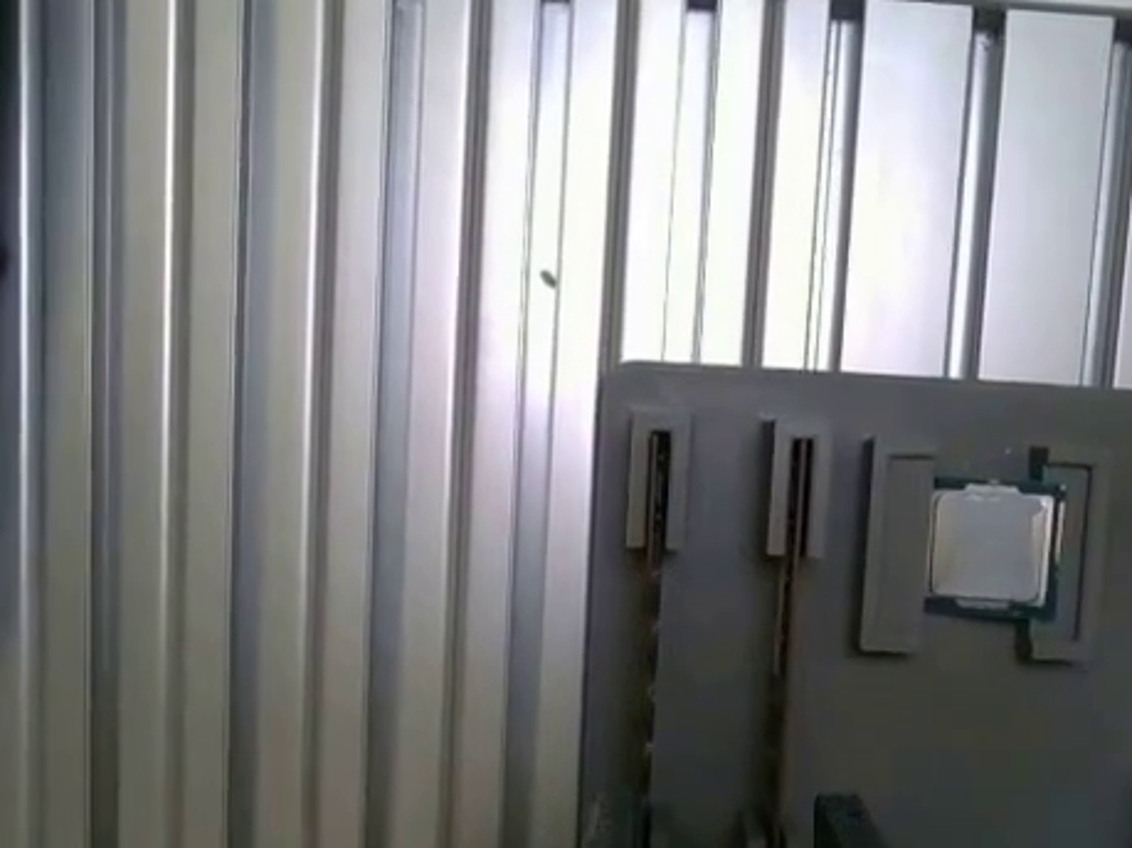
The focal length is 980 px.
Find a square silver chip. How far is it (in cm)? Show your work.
Pixel: (992, 528)
Opposite edges: (991, 610), (997, 484)
Span in the image = sqrt((997 - 991)**2 + (610 - 484)**2) = 126 px
Real span ~ 3.4 cm
Distance = focal length * real span / span in the image = 980 * 3.4 / 126 = 26.4 cm
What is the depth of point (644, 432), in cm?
25.2
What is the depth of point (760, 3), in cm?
26.4
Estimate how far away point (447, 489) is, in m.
0.28
